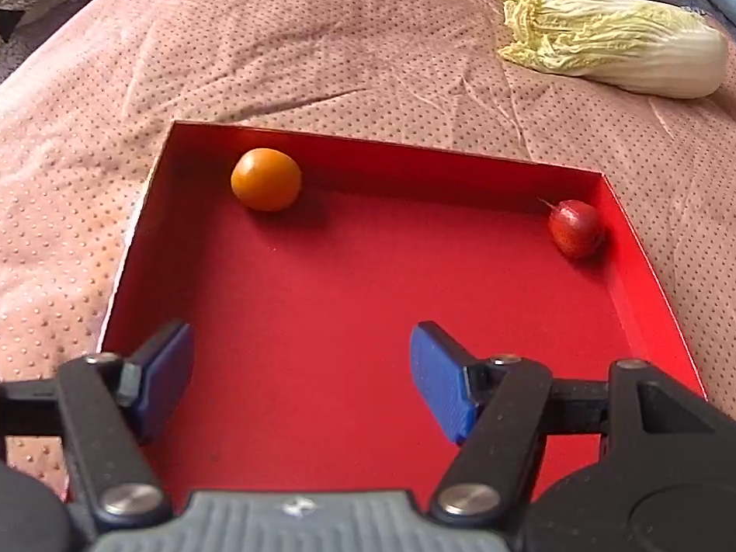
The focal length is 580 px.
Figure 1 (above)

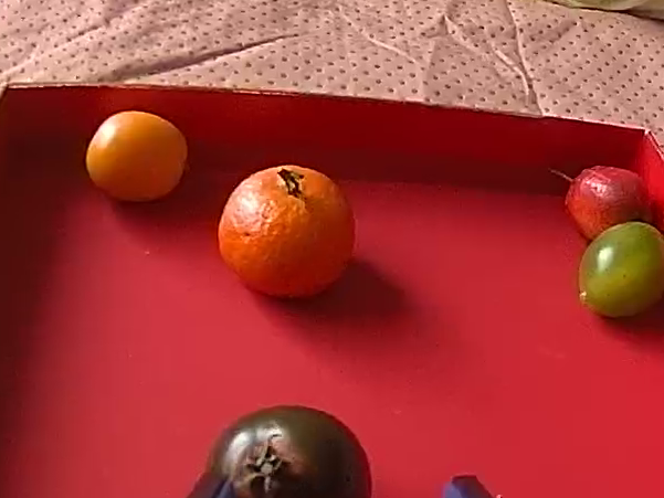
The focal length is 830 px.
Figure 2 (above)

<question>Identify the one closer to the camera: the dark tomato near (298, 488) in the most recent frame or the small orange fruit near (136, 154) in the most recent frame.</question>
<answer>The dark tomato</answer>
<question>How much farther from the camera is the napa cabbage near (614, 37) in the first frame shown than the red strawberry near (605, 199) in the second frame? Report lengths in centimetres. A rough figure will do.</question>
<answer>12 centimetres</answer>
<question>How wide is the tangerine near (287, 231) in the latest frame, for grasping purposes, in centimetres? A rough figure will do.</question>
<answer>4 centimetres</answer>
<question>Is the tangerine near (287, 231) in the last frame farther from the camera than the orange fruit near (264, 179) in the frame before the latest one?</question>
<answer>No</answer>
